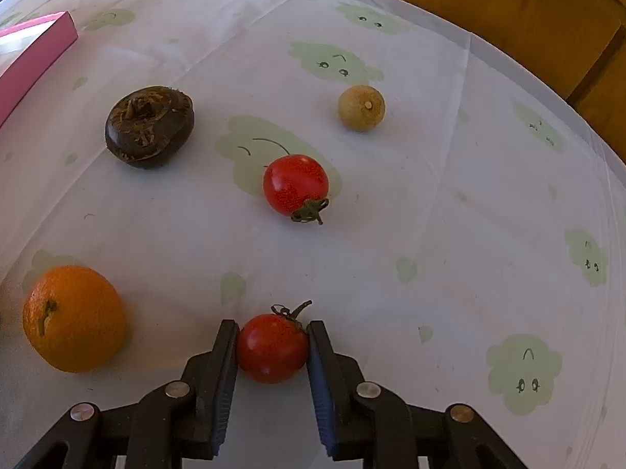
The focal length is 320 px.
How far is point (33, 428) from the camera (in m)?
0.095
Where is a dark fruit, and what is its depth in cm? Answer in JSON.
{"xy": [150, 126], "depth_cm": 13.2}
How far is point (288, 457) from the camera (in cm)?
10.3
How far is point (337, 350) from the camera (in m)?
0.121
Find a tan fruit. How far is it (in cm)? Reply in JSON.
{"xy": [361, 107], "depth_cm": 14.8}
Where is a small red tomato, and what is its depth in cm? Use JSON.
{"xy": [273, 347], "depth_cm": 10.3}
